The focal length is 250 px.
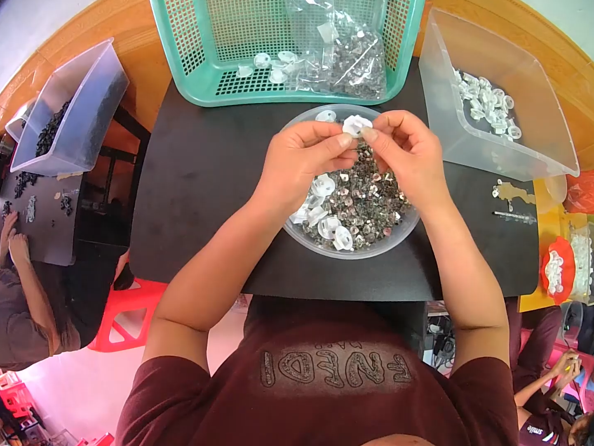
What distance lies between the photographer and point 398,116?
242 millimetres

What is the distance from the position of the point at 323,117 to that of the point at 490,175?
329 millimetres

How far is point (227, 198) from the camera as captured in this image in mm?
389

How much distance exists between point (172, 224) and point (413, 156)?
37.2 centimetres

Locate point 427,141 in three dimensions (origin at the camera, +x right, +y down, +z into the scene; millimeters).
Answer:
(139, -91, 238)

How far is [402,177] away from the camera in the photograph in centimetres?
24.9

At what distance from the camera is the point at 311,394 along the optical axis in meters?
0.21

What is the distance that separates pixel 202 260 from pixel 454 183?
0.41 meters

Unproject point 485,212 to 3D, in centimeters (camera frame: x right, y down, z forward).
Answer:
(33.6, -2.5, 36.3)

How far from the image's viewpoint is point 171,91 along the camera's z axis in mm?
432

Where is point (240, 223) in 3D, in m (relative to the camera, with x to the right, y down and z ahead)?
(-0.063, 0.000, 0.278)

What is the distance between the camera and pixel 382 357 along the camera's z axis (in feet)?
0.85

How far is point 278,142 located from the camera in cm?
27.1

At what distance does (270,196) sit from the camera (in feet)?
0.88

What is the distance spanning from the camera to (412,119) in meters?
0.24

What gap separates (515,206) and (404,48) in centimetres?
35.7
